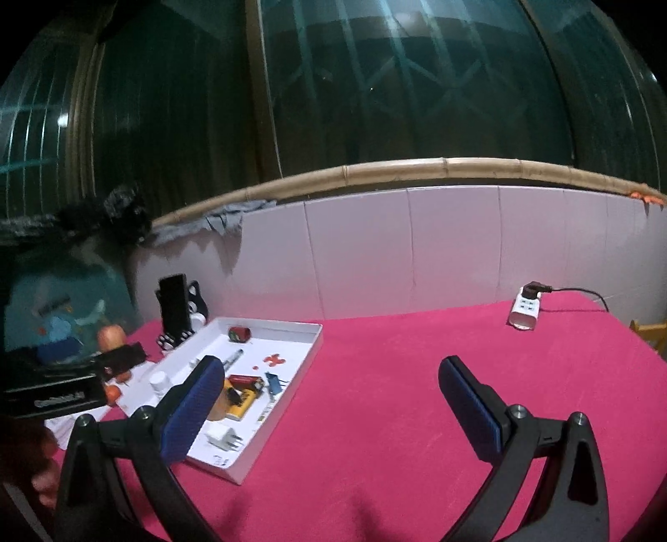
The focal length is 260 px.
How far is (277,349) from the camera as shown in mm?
456

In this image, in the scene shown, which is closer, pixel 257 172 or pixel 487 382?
pixel 487 382

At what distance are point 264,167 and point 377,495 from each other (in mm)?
654

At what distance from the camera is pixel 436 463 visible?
0.646 feet

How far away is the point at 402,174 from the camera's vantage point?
46.6 centimetres

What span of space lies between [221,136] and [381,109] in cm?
43.1

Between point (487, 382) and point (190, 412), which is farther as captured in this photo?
point (487, 382)

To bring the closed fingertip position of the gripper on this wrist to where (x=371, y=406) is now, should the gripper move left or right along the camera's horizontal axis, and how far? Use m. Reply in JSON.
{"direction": "right", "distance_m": 0.051}

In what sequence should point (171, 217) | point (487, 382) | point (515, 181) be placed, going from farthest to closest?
1. point (171, 217)
2. point (515, 181)
3. point (487, 382)

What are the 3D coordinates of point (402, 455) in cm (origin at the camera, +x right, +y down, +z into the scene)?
(7.6, 18.4, 21.9)

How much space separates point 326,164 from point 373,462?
65.8cm

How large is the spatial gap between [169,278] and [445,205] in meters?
0.603

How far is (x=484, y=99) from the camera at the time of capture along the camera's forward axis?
494 mm

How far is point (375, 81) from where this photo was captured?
0.543 m

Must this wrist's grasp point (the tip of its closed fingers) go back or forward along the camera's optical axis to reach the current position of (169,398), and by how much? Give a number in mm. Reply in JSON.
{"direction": "back", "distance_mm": 58}

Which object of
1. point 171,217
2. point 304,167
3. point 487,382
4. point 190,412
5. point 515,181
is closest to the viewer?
point 190,412

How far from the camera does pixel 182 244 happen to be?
548 millimetres

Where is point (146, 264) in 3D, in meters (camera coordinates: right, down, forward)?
(-0.519, -0.047, 0.586)

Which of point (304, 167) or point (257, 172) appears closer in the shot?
point (257, 172)

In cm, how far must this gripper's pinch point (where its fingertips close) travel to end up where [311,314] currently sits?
42.6

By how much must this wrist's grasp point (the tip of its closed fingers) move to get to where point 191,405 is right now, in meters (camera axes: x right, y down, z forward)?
(-0.050, 0.007, -0.056)

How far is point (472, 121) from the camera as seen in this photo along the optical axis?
0.529 m

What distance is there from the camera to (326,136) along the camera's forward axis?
2.011 ft

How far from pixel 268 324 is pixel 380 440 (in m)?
0.312

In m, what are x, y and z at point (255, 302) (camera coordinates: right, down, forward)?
(-0.170, 0.048, 0.564)

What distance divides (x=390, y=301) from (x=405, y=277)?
2.26 inches

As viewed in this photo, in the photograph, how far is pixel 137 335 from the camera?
55.2 centimetres
